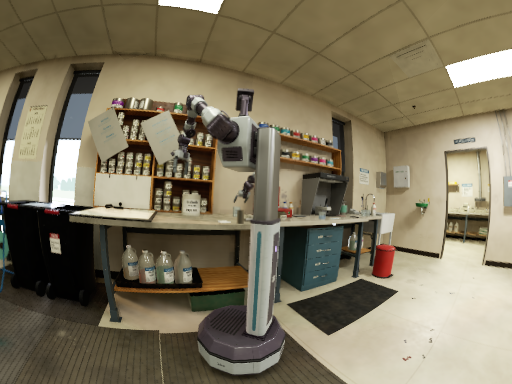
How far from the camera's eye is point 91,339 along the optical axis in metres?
0.694

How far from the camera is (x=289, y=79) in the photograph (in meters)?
2.477

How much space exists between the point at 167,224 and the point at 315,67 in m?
2.469

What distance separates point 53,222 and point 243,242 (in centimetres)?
206.1

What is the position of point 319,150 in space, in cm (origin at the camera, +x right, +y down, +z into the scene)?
(99.2, -64.8, 289.3)

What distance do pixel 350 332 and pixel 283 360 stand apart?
61.6 cm

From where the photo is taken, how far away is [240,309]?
3.835 ft

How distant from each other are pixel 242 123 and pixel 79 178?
1979mm

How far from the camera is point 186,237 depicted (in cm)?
206.1

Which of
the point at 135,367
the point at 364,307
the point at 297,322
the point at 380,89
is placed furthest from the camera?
the point at 380,89

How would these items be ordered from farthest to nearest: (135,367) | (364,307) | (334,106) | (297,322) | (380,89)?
(334,106), (380,89), (364,307), (297,322), (135,367)

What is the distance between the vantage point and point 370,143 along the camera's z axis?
3.563m

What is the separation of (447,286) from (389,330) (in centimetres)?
141.4

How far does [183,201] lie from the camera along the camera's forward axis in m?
1.740

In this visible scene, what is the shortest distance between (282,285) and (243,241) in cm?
72.4

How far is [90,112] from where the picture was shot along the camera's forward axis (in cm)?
154.6

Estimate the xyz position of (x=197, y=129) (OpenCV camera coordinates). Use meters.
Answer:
(-0.677, -0.724, 2.112)

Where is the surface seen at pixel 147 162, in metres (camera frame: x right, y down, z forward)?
(-1.102, -0.300, 1.757)

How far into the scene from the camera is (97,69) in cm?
163.8

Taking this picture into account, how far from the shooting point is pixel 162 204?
6.395ft

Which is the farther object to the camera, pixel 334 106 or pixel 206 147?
pixel 334 106

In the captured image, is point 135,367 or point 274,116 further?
point 274,116

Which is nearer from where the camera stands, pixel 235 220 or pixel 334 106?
pixel 235 220
